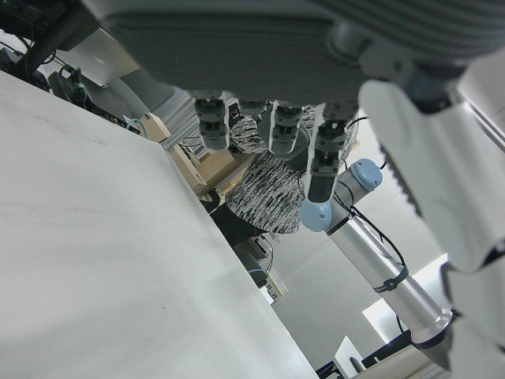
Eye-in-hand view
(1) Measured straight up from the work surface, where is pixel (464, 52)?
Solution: It's 407 mm up.
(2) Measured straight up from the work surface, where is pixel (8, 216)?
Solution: Its height is 0 mm.
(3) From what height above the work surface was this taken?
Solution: It's 370 mm up.
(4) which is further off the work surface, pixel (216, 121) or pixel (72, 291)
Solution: Pixel (216, 121) is higher.
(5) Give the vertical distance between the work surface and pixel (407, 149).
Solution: It's 392 mm up.
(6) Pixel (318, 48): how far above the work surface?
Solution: Its height is 391 mm.
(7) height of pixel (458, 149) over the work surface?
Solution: Its height is 399 mm.
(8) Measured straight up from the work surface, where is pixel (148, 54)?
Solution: It's 359 mm up.
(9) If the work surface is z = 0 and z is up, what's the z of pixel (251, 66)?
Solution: Its height is 376 mm.
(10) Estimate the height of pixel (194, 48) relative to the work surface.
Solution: Its height is 368 mm.
